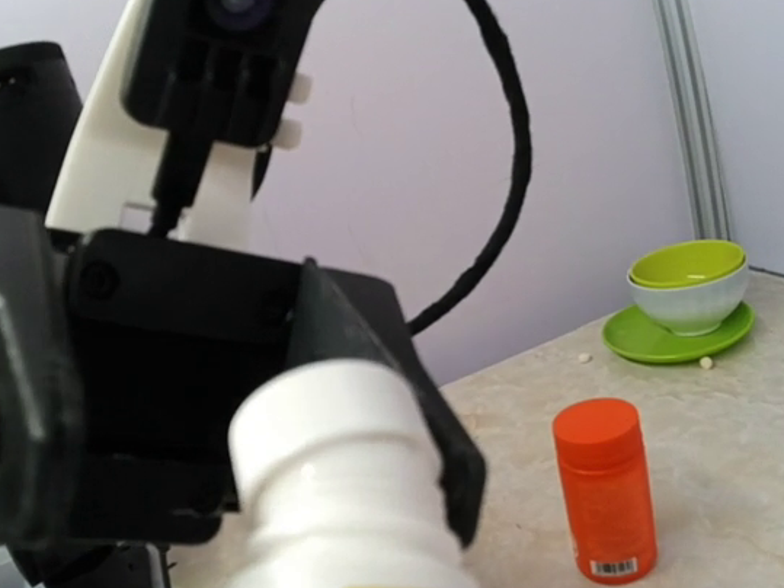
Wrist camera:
Sweeping the white cap @ x=329, y=402 farther from the orange bottle @ x=598, y=434: fingers go on which side of the white cap @ x=329, y=402, right or left, in the camera view? -> Right
If the aim is to nudge the orange bottle @ x=598, y=434 so it ends up nearer the white cap @ x=329, y=402, should the gripper contact the orange bottle @ x=598, y=434 on its left or right side from the camera's perspective? -> Right
